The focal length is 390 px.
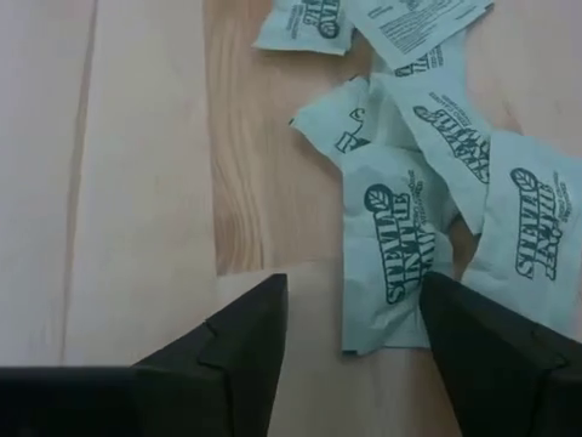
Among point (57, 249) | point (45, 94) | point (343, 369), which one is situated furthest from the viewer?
point (45, 94)

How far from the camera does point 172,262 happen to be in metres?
0.116

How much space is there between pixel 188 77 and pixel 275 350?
10.0cm

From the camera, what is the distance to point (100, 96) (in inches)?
5.58

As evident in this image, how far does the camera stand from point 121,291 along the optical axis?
0.375ft

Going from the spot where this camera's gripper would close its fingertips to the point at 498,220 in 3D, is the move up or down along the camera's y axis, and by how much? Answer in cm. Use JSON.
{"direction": "up", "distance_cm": 1.9}

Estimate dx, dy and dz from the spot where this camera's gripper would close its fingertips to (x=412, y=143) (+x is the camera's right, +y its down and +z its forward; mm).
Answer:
(17, -41, 5)

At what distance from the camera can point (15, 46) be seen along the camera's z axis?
15.4 cm

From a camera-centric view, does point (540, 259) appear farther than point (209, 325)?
Yes

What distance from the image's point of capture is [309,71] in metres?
0.138

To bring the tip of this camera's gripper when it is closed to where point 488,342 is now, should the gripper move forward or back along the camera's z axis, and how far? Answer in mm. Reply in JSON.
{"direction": "back", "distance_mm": 36}

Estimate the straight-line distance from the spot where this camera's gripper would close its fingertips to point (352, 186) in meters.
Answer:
0.028

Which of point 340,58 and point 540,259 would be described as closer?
point 540,259

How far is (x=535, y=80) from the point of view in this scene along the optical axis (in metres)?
0.129

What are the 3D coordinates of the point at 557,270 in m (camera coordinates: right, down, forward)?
(0.073, 0.014, 0.103)

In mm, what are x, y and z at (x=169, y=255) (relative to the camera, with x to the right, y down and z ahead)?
(-35, 11, 117)

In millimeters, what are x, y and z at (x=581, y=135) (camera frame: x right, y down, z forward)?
(92, -26, 119)

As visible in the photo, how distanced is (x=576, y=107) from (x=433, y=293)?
0.084 metres

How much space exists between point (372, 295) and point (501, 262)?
3.5cm

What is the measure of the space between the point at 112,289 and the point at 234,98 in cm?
7.1

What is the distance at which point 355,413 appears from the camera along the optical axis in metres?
0.097

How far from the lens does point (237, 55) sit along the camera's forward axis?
144 millimetres

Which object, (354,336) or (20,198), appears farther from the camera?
(20,198)

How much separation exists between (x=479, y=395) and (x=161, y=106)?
12.5 centimetres

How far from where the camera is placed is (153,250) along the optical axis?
118mm

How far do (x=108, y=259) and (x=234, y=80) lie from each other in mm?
71

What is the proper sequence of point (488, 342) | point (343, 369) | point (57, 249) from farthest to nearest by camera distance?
point (57, 249)
point (343, 369)
point (488, 342)
